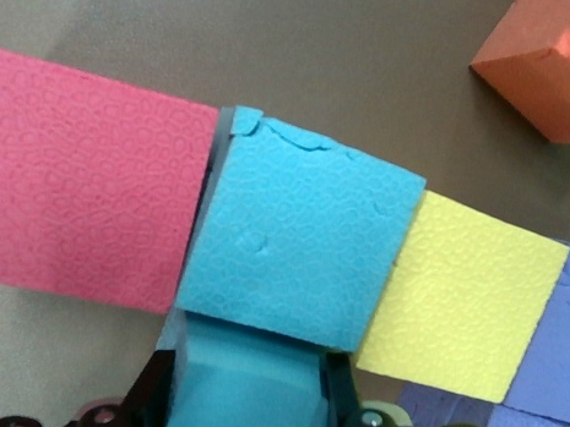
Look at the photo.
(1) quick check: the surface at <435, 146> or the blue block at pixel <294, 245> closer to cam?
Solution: Between the surface at <435, 146> and the blue block at pixel <294, 245>, the lens is nearest to the blue block at pixel <294, 245>.
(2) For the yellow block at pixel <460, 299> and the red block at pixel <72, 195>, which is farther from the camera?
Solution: Comparing how far the yellow block at pixel <460, 299> and the red block at pixel <72, 195> are from the camera, the farther is the yellow block.
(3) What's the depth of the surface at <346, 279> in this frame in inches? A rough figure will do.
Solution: The image puts the surface at <346, 279> at a depth of 6 inches.
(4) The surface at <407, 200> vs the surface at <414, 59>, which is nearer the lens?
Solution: Depth-wise, of the surface at <407, 200> and the surface at <414, 59>, the nearer is the surface at <407, 200>.
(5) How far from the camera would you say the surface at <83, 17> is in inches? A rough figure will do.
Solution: From where the picture was taken, the surface at <83, 17> is about 7 inches away.
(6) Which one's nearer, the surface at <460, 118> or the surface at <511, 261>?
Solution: Of the surface at <460, 118> and the surface at <511, 261>, the one in front from the camera's view is the surface at <511, 261>.
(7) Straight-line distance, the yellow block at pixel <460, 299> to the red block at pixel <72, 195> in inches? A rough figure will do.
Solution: The distance separating the yellow block at pixel <460, 299> and the red block at pixel <72, 195> is roughly 5 inches.
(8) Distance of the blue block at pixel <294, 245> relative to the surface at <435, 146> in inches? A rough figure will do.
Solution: distance from the surface at <435, 146> to the blue block at pixel <294, 245> is roughly 4 inches
